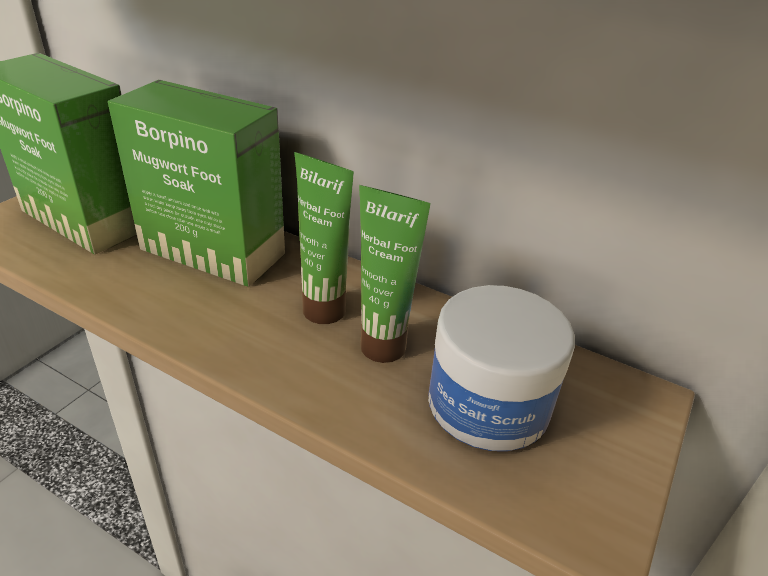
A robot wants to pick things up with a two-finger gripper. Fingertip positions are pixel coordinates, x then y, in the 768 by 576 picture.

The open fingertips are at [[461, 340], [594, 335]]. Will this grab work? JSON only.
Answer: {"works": false, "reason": "finger_hits_object"}

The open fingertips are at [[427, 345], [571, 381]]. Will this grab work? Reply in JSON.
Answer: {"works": true}

